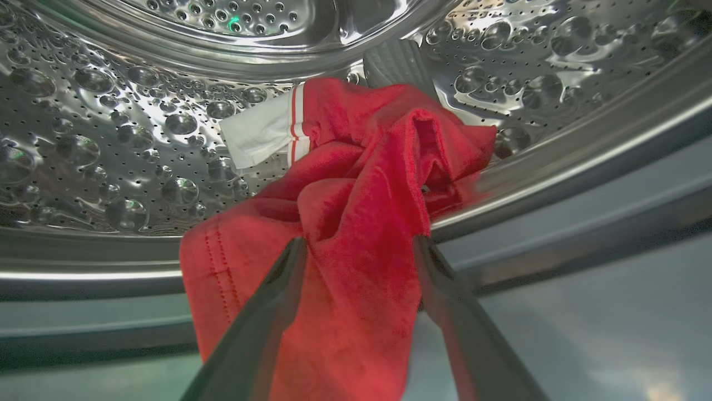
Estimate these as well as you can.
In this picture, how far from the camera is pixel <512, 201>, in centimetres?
9.7 cm
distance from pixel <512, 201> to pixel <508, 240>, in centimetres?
1.4 cm
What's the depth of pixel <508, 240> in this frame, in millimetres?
96 mm
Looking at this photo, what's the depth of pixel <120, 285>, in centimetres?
10.6 cm
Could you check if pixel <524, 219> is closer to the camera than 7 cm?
no
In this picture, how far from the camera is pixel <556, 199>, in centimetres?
8.9 cm
